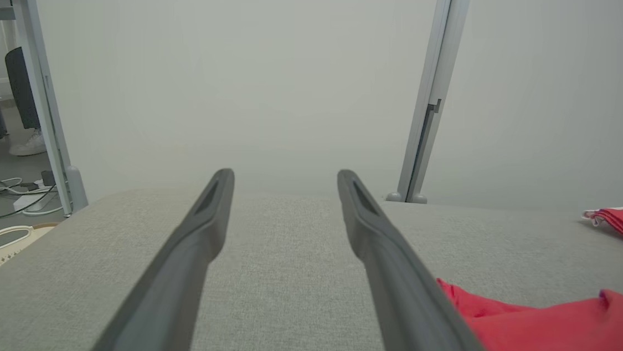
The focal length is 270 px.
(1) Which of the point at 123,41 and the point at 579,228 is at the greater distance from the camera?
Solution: the point at 123,41
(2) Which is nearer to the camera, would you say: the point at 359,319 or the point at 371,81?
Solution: the point at 359,319
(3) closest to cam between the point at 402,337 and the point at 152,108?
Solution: the point at 402,337
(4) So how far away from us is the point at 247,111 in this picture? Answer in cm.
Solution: 70.6 cm
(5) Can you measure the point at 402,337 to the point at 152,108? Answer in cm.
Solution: 82.1 cm
